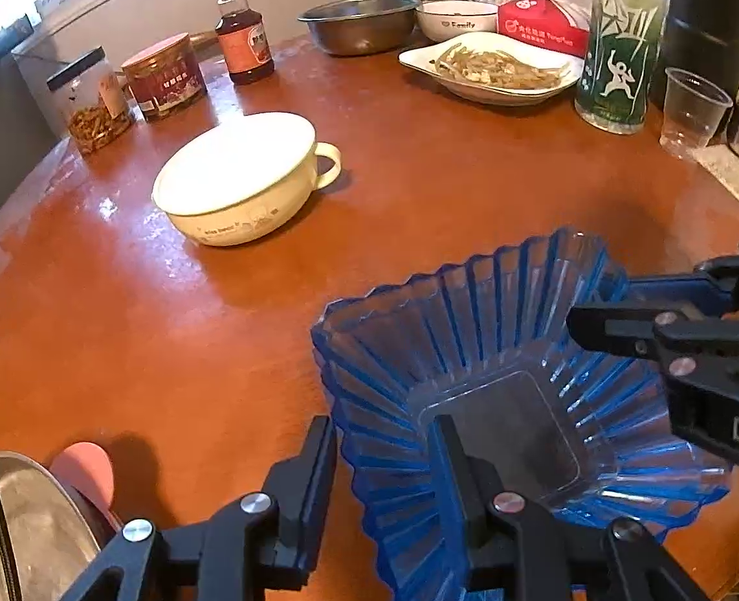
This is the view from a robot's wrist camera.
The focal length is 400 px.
Query: please estimate depth for point (x=290, y=558)
[centimetres] Roughly is fine.
Result: about 6cm
Query: Locate the green bottle with one point.
Result: (x=622, y=41)
Query: Looking from the camera, how much further away is the white bowl at (x=454, y=19) than point (x=398, y=300) (centimetres)? Roughly is fine.
Result: about 23cm
Query: From this vantage point, how far off is point (x=230, y=106) (centimetres)? Roughly is fine.
Result: about 41cm
Query: quick check: point (x=237, y=21) or the round brown table at (x=143, y=339) closer to cam?
Result: the round brown table at (x=143, y=339)
Query: Is a steel bowl visible? (yes/no)
Result: yes
